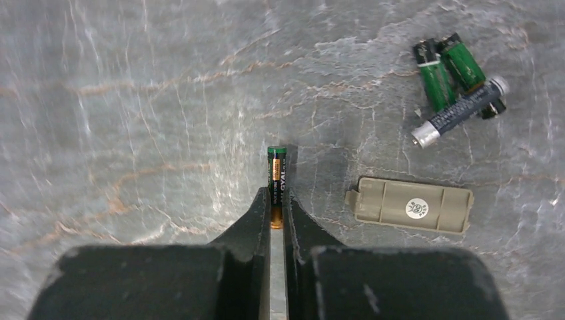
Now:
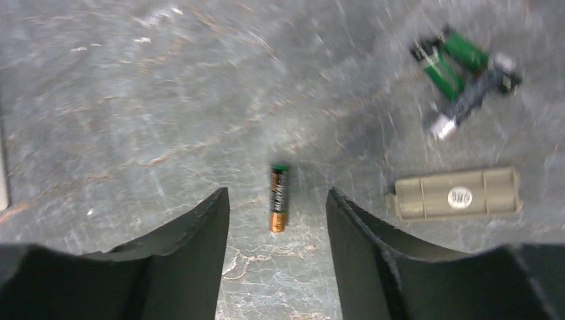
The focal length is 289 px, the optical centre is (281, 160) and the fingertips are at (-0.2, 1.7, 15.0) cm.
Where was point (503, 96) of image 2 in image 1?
[482, 120]
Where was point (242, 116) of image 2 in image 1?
[213, 66]
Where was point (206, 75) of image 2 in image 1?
[181, 5]
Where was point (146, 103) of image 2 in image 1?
[92, 14]
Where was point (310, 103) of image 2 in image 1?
[295, 73]
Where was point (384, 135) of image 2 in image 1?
[362, 128]
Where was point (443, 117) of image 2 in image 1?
[429, 124]
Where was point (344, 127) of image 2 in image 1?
[323, 109]
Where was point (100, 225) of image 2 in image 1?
out of view
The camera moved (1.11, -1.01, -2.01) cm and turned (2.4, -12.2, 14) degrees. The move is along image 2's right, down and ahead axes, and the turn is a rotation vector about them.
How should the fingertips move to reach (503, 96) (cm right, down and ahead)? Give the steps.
Match in image 1: (482, 120)
Lens distortion: small
Corrected for the turn = (482, 120) rotated by (-2.4, 12.2, -14) degrees = (569, 61)
Disparity in x = 569 - 503 = 66 px
Pixels from centre = 569 - 281 = 288 px
Depth = (focal length × move right - pixels from centre × move ahead) / disparity = (289 × 1.11 - 288 × (-2.01)) / 66 = (320.79 - (-578.88)) / 66 = 899.67 / 66 = 13.6 cm
Right of the camera ≈ 10.6 cm
Down from the camera ≈ -3.1 cm
Offset = (right, down, depth) - fingertips = (10.6, -3.1, 13.6) - (-0.2, 1.7, 15.0) = (10.8, -4.8, -1.4) cm
Between the fingers? no
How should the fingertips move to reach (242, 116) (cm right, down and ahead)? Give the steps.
Match in image 1: (213, 66)
Lens distortion: small
Corrected for the turn = (213, 66) rotated by (-2.4, 12.2, -14) degrees = (257, 93)
Disparity in y = 93 - 116 = -23 px
Pixels from centre = 93 - 160 = -67 px
Depth = (focal length × move down - pixels from centre × move ahead) / disparity = (289 × (-1.01) - (-67) × (-2.01)) / (-23) = (-291.89 - 134.67) / (-23) = -426.56 / (-23) = 18.5 cm
Right of the camera = (x - centre x) × depth / focal length = (242 - 281) × 18.5 / 289 = -2.5 cm
Down from the camera = (y - centre y) × depth / focal length = (116 - 160) × 18.5 / 289 = -2.8 cm
Offset = (right, down, depth) - fingertips = (-2.5, -2.8, 18.5) - (-0.2, 1.7, 15.0) = (-2.3, -4.5, 3.5) cm
Between the fingers? no
